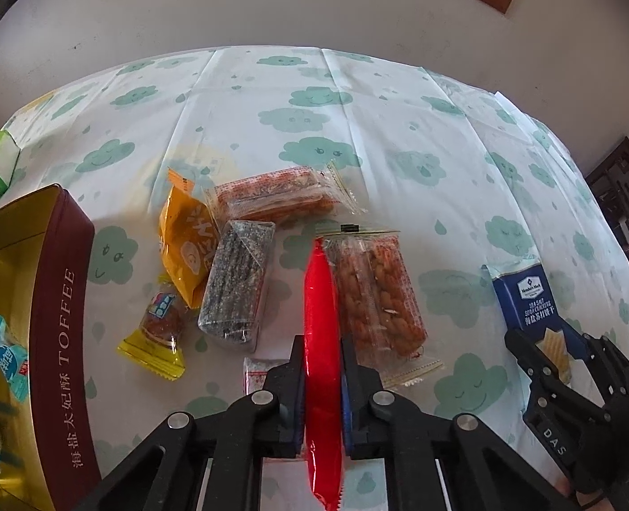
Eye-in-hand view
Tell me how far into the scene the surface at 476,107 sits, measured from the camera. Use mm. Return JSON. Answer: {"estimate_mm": 346}
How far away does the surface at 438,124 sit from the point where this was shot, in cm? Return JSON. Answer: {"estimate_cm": 28.3}
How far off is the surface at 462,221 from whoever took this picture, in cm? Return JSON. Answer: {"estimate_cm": 21.1}
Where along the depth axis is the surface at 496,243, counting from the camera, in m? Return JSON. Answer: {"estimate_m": 0.207}
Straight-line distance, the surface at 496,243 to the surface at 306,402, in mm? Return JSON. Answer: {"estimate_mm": 216}
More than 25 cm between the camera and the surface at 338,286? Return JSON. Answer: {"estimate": false}
